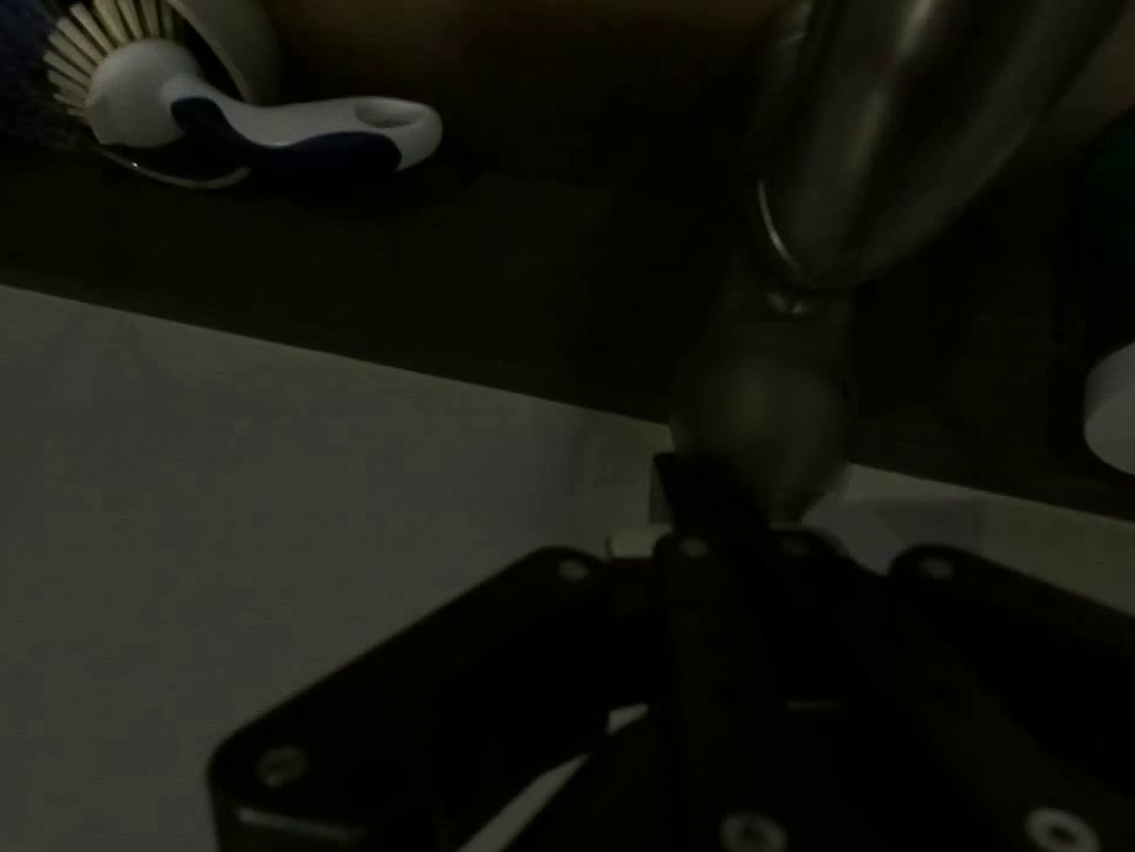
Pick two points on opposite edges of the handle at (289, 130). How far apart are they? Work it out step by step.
True size ~ 10.8 cm
Edges: (173, 116), (435, 148)
Size in the image = sqrt((435 - 173)**2 + (148 - 116)**2) = 264 px
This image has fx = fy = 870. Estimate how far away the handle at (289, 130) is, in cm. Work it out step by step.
Distance from the camera = focal length * true size / size in the image = 870 * 10.8 / 264 = 35.6 cm
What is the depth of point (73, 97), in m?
0.358
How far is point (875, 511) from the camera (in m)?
0.334
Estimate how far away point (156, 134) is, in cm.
36.9
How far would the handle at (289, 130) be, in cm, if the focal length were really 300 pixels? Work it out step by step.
Distance from the camera = focal length * true size / size in the image = 300 * 10.8 / 264 = 12.3 cm
